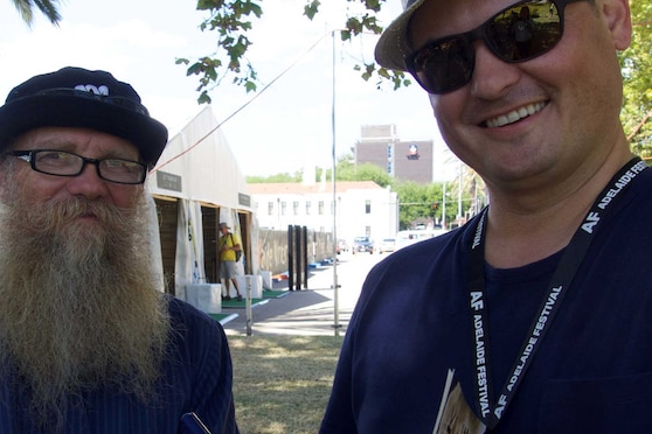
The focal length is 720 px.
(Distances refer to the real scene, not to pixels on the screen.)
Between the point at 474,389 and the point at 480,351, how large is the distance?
0.23 feet

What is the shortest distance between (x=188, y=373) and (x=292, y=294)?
19.3m

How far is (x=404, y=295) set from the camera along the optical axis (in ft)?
5.45

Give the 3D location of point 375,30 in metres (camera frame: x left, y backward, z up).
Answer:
(-0.41, -5.98, 1.53)

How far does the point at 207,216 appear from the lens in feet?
63.4

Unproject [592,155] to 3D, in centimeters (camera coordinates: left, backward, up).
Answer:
(-52, -141, 12)

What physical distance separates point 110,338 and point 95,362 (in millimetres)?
99

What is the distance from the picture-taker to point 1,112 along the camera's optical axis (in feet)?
7.29

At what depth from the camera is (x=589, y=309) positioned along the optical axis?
1.23 m

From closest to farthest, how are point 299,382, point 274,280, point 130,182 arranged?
point 130,182
point 299,382
point 274,280

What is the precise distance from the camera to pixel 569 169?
1.40 meters

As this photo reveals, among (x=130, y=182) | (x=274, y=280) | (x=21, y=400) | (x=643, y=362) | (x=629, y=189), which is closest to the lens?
(x=643, y=362)

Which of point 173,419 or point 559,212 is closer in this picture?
point 559,212

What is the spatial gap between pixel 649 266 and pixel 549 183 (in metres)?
0.28

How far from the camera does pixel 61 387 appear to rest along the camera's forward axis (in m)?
2.05

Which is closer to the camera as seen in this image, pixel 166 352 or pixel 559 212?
pixel 559 212

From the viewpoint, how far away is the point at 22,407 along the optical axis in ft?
6.54

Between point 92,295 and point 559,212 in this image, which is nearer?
point 559,212

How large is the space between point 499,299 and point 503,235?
17 cm

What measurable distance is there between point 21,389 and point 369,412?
3.45 feet

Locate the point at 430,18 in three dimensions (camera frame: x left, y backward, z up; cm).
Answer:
(-22, -151, 41)

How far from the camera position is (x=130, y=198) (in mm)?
2482

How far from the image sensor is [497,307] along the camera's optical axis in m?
1.39
